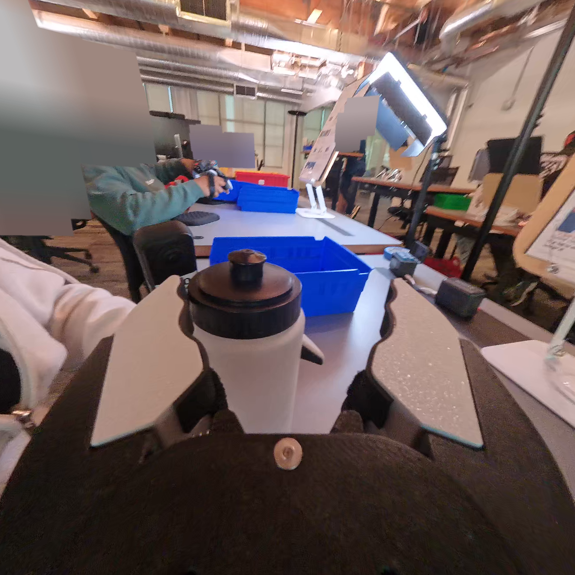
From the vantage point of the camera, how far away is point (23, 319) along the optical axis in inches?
8.61

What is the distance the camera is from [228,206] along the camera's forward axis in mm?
1237

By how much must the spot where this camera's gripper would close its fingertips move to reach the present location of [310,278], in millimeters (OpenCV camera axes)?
(41, -7, 276)

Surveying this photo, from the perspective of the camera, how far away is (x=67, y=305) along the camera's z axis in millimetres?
303

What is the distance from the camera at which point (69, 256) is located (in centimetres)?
205.0

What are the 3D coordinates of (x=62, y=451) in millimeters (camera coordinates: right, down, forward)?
(-50, 36, 53)

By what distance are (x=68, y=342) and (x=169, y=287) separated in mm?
291

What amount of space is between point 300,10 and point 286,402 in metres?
6.037

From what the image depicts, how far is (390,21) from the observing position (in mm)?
3893

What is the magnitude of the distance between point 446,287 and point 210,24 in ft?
15.923

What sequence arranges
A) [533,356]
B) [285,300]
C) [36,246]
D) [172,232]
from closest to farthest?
[285,300], [172,232], [533,356], [36,246]

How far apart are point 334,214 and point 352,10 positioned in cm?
496.0

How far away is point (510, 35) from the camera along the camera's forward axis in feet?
11.222

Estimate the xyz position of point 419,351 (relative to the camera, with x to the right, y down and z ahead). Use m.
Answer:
(0.043, 0.021, 0.079)

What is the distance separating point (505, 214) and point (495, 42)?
4.035m

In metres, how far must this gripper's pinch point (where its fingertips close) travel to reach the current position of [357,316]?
0.378

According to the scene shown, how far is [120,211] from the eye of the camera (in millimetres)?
820

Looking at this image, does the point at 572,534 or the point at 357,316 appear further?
the point at 357,316

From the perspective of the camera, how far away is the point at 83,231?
3.095 meters

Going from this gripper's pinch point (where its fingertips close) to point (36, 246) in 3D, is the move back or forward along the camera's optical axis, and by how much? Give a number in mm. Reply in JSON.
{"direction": "forward", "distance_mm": 1760}

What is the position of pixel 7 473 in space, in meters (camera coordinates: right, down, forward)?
(-0.213, 0.142, 0.184)

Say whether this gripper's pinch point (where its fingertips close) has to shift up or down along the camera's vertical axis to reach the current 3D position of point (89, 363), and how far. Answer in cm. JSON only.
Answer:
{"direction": "down", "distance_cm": 3.1}

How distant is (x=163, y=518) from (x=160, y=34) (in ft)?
23.995

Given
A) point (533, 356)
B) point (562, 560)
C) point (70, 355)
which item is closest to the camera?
point (562, 560)

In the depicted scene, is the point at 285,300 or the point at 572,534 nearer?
the point at 572,534

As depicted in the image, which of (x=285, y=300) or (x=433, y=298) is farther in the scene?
(x=433, y=298)

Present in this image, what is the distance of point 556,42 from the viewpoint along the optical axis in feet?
11.264
